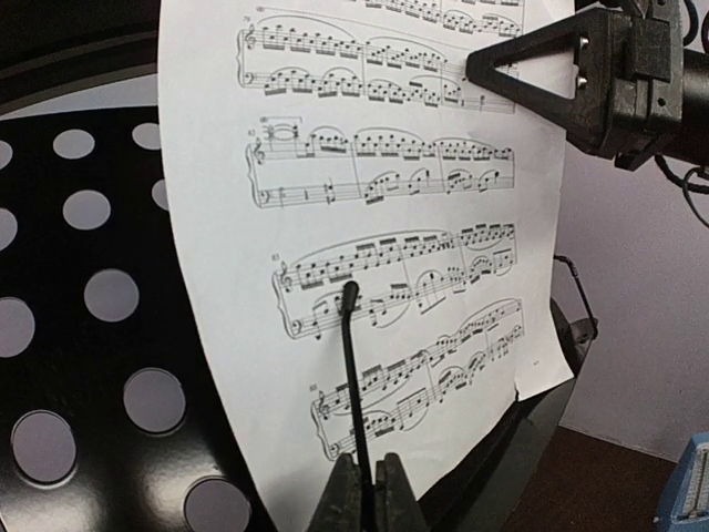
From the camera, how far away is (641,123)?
0.336 feet

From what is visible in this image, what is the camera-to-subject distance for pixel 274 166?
127mm

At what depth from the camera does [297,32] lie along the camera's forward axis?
12.1 centimetres

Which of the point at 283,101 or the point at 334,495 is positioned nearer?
the point at 334,495

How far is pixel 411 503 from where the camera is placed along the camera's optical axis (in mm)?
67

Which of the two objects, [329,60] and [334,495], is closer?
[334,495]

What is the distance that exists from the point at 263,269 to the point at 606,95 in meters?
0.155

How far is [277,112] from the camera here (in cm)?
12.5

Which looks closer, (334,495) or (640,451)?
(334,495)

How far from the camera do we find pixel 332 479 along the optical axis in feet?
0.253

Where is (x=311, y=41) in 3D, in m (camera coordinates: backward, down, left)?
(-0.125, -0.092, 0.021)

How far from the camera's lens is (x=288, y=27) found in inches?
4.68

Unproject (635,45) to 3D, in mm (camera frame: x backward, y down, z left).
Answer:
(-96, -87, -102)

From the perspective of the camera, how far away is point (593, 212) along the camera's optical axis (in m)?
0.686

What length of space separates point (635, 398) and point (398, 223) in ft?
2.754

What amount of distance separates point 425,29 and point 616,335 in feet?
2.627

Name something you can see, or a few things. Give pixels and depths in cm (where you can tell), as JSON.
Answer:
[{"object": "thin black page-holder wire", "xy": [352, 377]}, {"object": "page", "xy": [377, 222], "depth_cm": 15.5}]

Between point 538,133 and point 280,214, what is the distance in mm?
158
